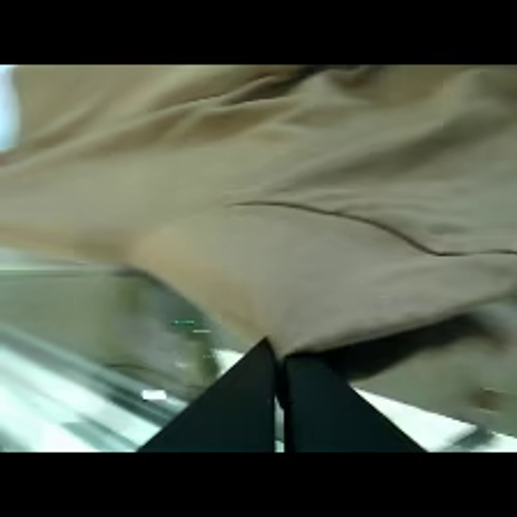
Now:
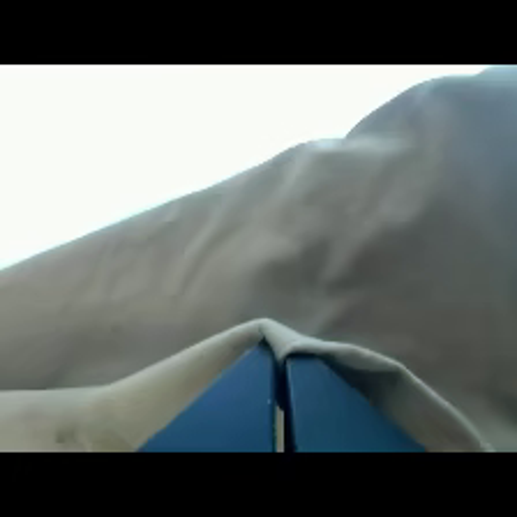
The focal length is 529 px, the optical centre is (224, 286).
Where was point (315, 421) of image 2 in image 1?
on the gripper
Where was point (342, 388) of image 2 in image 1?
on the gripper
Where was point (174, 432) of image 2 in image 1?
on the gripper
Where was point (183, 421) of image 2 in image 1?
on the gripper
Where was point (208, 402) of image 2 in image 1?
on the gripper
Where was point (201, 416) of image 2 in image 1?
on the gripper
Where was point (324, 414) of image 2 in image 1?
on the gripper
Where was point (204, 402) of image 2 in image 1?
on the gripper
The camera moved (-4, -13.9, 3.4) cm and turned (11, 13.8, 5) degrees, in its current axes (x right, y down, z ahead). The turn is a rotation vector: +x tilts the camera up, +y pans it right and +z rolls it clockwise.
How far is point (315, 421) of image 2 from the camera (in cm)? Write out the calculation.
In image 1: it moves with the camera, so can't triangulate
Estimated depth ≈ 10.9 cm
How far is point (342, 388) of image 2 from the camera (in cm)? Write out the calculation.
In image 1: it moves with the camera, so can't triangulate
Estimated depth ≈ 12.3 cm
